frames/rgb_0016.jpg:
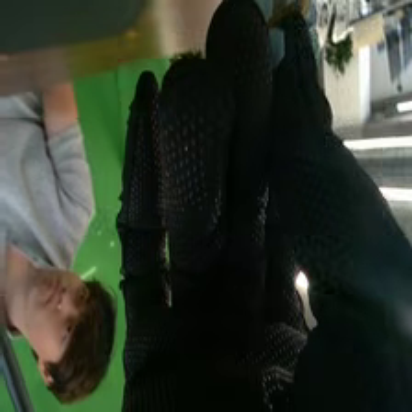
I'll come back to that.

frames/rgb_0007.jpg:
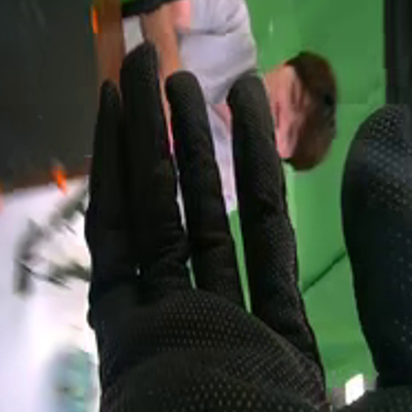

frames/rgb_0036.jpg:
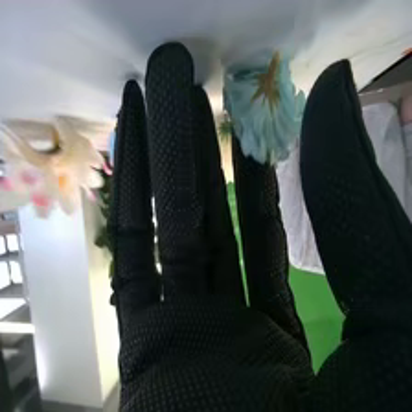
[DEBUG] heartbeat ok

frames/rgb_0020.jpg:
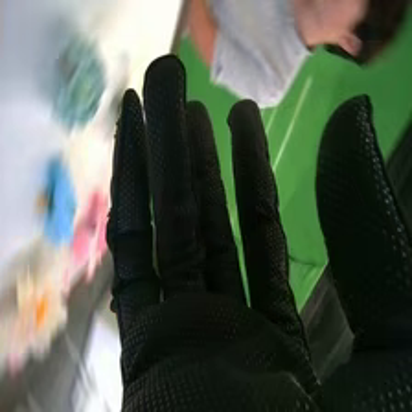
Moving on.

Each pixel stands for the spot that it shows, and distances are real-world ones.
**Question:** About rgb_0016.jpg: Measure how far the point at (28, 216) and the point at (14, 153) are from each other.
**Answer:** That's roughly 10.4 cm.

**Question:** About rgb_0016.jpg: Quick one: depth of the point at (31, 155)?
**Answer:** It's 60.6 cm away.

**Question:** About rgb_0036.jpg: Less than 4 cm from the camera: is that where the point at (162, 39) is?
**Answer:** No

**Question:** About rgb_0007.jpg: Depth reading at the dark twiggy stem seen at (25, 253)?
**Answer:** The depth is 20.1 cm.

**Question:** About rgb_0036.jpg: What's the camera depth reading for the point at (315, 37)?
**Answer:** The depth is 10.8 cm.

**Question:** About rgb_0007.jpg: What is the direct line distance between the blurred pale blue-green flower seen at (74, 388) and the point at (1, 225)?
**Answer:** Close to 12.2 cm.

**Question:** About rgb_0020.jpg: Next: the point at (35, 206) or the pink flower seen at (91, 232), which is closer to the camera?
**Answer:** Should be the point at (35, 206).

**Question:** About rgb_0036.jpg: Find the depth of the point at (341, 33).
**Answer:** That's 11.1 cm.

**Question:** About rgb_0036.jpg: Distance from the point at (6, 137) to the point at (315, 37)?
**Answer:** Roughly 17.9 cm.

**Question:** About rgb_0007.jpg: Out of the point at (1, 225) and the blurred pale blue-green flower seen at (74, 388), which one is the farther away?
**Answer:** The farther one is the blurred pale blue-green flower seen at (74, 388).

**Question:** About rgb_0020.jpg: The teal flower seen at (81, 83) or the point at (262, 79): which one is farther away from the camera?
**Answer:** The point at (262, 79) sits farther back.

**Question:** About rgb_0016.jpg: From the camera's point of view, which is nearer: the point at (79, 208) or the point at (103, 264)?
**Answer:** The point at (79, 208) is closer to the camera.

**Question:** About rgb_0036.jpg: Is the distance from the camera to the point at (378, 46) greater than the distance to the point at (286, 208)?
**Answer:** No

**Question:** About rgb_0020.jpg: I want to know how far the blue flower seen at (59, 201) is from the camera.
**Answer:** I'd estimate 18.8 cm.

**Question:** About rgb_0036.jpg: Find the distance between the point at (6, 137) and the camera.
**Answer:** It's about 12.3 cm away.

